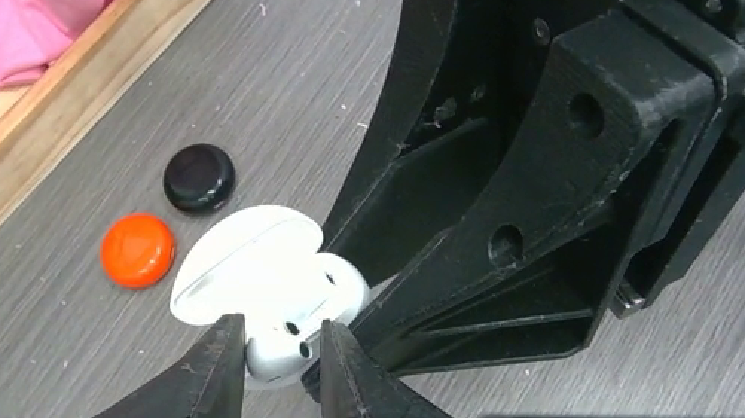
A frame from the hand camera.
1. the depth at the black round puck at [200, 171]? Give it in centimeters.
37.9 centimeters.
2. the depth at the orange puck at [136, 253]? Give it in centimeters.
36.9 centimeters.
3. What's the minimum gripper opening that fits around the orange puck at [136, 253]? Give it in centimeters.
4.8 centimeters.
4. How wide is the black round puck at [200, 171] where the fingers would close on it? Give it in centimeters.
4.7 centimeters.
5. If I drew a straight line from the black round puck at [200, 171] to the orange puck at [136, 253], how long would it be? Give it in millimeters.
67 millimeters.
